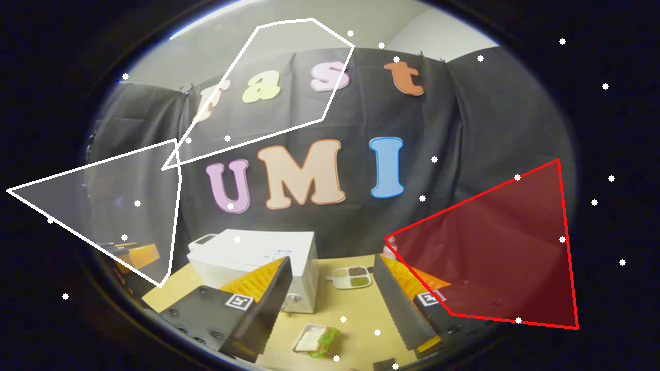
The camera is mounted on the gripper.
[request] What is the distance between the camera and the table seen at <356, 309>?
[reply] Around 414 mm
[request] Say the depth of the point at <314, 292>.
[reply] Around 451 mm
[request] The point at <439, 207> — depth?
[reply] Around 717 mm
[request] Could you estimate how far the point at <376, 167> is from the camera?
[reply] Around 679 mm
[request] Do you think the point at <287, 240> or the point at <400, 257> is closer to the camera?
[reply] The point at <287, 240>
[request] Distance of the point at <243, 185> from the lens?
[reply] Around 672 mm
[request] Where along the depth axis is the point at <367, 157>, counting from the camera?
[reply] Around 668 mm
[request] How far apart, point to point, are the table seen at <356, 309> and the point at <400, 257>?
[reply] Around 458 mm
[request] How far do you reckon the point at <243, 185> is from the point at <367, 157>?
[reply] Around 568 mm
